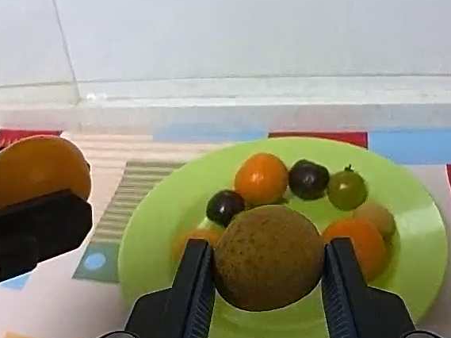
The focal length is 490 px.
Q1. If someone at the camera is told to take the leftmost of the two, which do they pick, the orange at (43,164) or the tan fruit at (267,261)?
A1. the orange

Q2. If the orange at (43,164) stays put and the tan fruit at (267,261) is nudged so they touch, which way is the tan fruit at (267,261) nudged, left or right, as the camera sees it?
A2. left

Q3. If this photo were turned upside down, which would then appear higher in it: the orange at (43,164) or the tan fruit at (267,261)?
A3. the tan fruit

